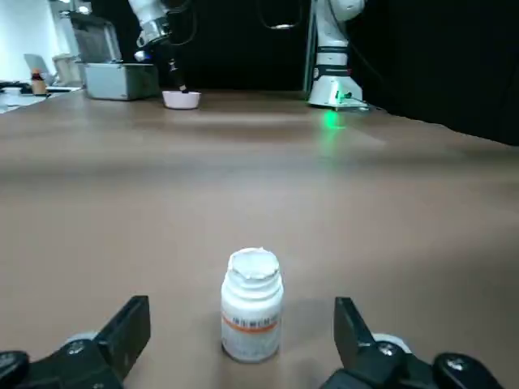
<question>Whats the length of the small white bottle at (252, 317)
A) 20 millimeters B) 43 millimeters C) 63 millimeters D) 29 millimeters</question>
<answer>C</answer>
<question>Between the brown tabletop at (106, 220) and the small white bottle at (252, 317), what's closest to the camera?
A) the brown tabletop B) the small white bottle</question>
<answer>B</answer>
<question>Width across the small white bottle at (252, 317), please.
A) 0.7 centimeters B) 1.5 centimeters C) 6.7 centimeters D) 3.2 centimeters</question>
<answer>D</answer>
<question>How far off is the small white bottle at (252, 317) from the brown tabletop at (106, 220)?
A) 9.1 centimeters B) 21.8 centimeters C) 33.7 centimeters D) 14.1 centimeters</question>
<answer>B</answer>
